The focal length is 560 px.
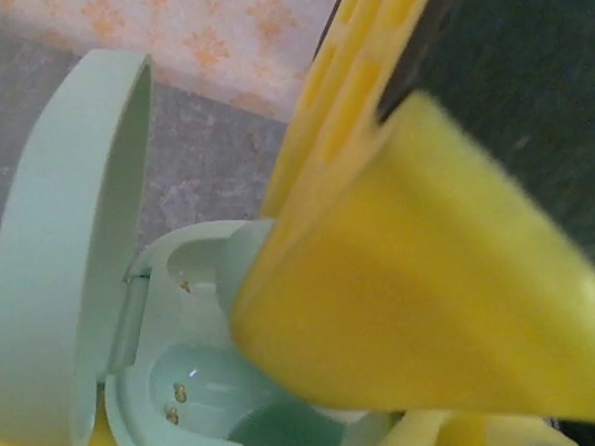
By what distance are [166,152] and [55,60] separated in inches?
8.27

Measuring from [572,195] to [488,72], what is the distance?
10 mm

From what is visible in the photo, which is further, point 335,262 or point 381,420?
point 381,420

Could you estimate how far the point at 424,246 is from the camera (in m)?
0.04

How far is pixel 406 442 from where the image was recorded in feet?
0.22

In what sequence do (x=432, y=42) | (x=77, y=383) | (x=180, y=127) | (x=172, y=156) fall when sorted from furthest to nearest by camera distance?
(x=180, y=127), (x=172, y=156), (x=77, y=383), (x=432, y=42)

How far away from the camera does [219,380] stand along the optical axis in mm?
79

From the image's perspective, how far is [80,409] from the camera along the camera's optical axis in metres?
0.06

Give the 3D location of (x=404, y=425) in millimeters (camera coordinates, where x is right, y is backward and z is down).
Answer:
(12, -69, 23)

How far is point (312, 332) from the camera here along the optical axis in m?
0.06

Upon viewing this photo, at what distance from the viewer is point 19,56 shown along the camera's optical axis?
24.56 inches

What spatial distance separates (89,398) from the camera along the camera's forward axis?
6.5cm

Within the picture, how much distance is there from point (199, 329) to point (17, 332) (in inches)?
1.23

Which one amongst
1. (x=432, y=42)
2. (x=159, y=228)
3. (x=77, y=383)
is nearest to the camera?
(x=432, y=42)

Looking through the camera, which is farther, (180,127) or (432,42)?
(180,127)

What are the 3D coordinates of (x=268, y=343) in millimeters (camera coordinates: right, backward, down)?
(-3, -62, 13)

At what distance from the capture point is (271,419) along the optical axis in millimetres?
78

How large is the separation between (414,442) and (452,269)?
0.03 m

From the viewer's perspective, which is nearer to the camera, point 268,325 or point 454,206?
point 454,206

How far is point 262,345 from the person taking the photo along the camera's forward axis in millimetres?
63

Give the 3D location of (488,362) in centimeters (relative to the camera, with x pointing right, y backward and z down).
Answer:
(1.6, -5.0, 1.2)

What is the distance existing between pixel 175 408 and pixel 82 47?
0.73m
